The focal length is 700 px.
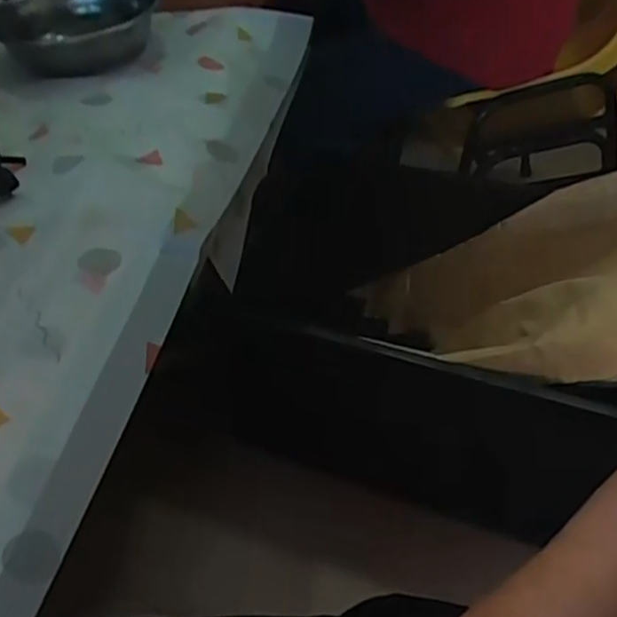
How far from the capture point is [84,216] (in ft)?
1.888

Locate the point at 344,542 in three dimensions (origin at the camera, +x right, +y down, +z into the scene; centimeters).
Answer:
(5.0, 32.2, 97.2)

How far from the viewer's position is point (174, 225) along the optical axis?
0.563 metres

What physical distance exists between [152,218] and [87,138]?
0.150 m

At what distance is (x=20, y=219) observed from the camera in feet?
1.918

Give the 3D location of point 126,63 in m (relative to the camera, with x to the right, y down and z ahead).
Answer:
(-0.212, -0.285, 0.809)

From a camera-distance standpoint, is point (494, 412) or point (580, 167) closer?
point (494, 412)

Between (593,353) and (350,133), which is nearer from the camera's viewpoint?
(593,353)

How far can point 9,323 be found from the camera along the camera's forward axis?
1.607 ft

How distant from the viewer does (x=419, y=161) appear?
4.145ft

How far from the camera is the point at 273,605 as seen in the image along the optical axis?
93.9 cm

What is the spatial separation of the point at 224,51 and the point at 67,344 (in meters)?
0.494

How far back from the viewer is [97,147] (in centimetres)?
65.2

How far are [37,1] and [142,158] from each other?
1.145ft

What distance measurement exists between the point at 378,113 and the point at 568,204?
0.360 metres

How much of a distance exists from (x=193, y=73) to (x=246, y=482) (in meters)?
0.531

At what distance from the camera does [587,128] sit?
3.756 ft

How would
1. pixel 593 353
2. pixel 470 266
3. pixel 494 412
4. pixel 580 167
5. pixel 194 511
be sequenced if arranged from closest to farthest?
pixel 593 353, pixel 494 412, pixel 194 511, pixel 470 266, pixel 580 167

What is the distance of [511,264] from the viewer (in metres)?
1.036

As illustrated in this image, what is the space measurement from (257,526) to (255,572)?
0.058 meters

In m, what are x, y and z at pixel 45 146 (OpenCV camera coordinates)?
(-0.247, -0.152, 0.656)

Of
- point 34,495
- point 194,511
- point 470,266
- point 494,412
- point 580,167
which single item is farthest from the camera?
point 580,167

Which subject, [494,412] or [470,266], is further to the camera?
[470,266]
